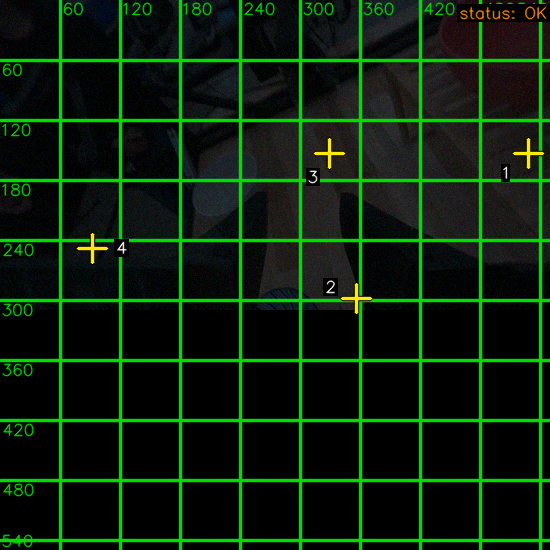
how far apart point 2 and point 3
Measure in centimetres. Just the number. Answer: 27.6
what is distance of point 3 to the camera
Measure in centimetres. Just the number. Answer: 57.0
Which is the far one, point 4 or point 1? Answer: point 4
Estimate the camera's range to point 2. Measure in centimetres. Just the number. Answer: 38.4
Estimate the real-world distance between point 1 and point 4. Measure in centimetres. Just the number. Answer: 265.6
